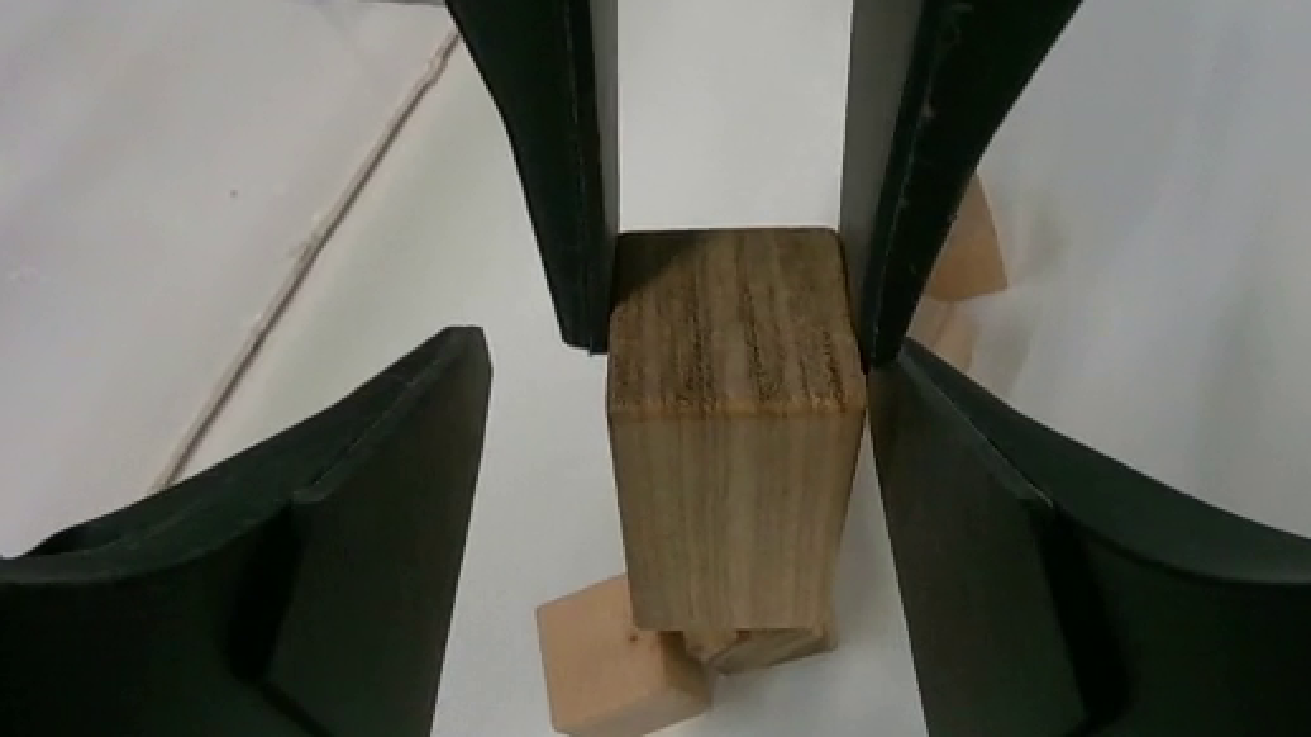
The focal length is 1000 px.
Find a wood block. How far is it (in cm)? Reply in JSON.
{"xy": [621, 682], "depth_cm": 22.6}
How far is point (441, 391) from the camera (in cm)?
12.9
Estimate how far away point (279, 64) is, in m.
0.454
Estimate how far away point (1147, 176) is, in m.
0.279
